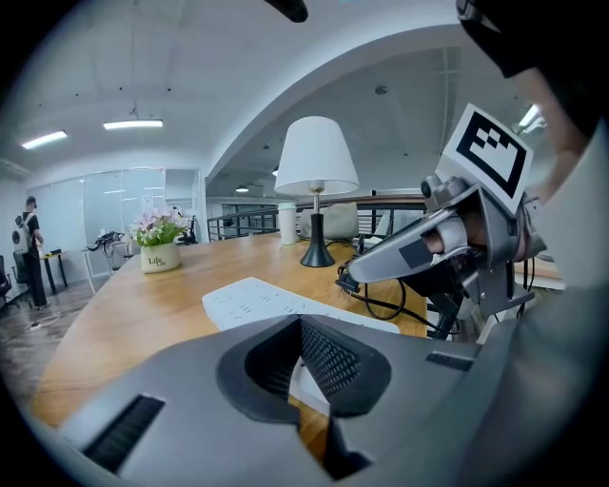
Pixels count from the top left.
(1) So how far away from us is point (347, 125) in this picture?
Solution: approximately 2.66 meters
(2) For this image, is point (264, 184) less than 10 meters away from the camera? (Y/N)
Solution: Y
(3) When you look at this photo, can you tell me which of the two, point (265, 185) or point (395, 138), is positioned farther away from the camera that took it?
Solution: point (265, 185)
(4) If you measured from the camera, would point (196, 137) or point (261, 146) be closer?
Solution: point (196, 137)
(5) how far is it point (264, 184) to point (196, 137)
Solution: approximately 3.23 meters
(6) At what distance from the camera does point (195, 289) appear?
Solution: approximately 0.24 meters
